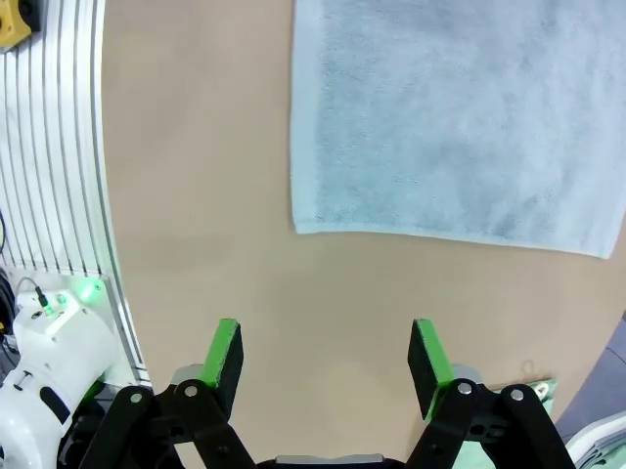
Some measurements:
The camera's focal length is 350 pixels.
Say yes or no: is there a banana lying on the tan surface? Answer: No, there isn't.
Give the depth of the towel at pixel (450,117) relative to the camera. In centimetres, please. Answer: 24.3
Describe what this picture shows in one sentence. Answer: A black gripper with green-edged fingers is held over a tan surface with a light blue towel laid out on it, beside a ridged metal panel and a white device with green lights.
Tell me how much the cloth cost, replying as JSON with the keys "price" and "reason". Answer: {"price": null, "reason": "The price can't be told from the photo."}
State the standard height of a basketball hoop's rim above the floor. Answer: A standard basketball rim is 10 feet (about 3.05 metres) above the floor.
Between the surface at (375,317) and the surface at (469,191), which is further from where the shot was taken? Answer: surface at (375,317)
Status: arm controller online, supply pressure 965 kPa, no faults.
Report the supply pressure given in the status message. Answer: 965 kPa
